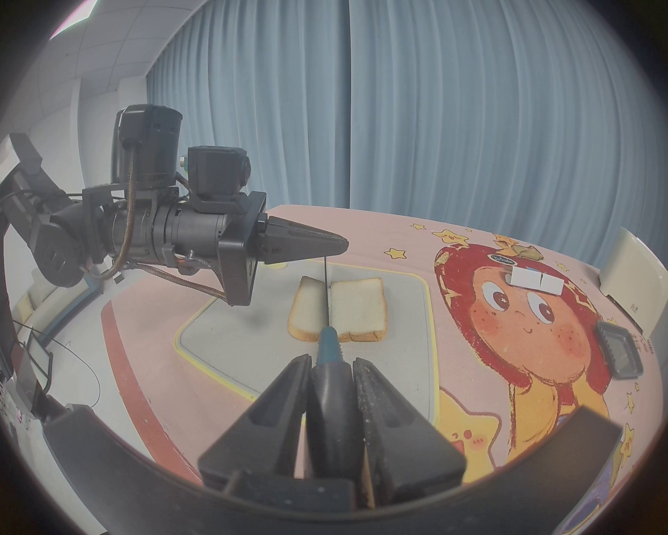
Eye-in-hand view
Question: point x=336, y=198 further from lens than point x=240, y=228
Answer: yes

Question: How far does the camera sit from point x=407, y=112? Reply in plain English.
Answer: 61.3 cm.

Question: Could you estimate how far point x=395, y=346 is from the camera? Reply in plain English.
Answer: The depth is 14.8 cm.

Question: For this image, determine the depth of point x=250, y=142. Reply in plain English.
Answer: I'd say 102.1 cm.

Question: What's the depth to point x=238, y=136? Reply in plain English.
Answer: Roughly 102.1 cm.

